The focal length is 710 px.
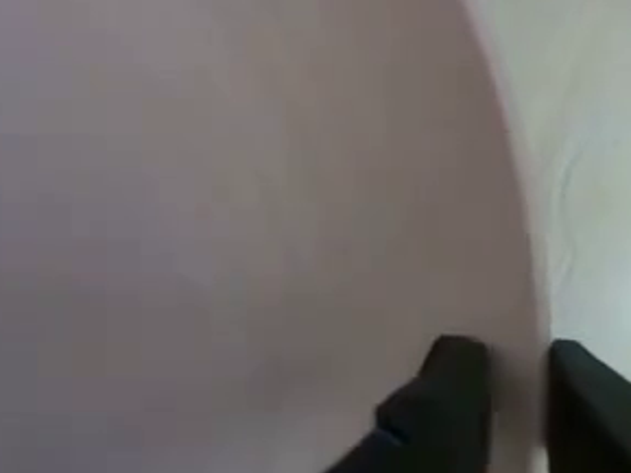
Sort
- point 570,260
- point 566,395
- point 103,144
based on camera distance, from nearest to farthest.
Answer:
point 566,395
point 103,144
point 570,260

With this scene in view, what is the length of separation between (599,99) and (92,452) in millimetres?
106

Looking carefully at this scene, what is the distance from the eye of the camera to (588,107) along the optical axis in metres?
0.129

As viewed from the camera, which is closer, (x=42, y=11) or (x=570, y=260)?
(x=42, y=11)

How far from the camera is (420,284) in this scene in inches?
4.65

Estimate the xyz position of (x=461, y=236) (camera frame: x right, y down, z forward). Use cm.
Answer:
(2.5, 0.0, 12.0)

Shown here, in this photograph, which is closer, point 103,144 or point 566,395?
point 566,395

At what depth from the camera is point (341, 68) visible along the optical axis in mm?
112

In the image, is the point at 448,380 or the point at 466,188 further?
the point at 466,188

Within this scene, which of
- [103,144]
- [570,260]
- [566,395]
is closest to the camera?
[566,395]

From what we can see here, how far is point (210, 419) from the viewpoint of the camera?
10.9cm

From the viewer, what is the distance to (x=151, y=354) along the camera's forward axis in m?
0.105

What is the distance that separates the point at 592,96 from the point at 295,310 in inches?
2.76

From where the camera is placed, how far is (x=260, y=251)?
0.356 feet

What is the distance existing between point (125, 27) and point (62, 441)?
0.189 feet

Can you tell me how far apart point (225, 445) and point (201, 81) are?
5.4 cm

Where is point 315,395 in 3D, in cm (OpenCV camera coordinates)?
(0.0, 2.5, 11.4)

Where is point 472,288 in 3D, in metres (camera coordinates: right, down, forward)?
(0.028, 0.009, 0.122)

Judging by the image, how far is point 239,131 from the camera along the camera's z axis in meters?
0.106

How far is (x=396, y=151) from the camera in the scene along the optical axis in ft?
0.376

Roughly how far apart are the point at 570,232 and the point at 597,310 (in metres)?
0.017

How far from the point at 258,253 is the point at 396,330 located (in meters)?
0.027

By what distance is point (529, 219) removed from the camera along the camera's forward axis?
0.413 ft
